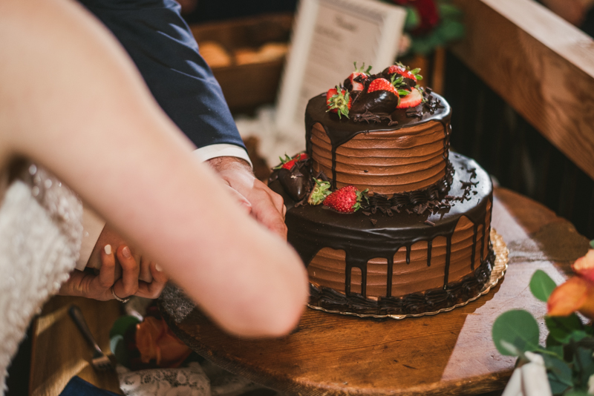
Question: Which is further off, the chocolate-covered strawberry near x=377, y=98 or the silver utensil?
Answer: the silver utensil

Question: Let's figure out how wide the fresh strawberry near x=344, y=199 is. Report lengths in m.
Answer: 0.028 m

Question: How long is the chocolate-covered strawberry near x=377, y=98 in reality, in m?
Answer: 0.052 m

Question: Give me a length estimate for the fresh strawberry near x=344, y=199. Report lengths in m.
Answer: 0.049 m

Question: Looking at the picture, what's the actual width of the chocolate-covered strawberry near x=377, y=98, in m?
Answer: 0.035 m

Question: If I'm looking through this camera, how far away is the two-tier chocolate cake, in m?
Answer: 0.851 m

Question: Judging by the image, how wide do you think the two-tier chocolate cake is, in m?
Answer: 0.227 m

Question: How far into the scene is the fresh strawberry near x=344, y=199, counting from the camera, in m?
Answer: 0.844 m

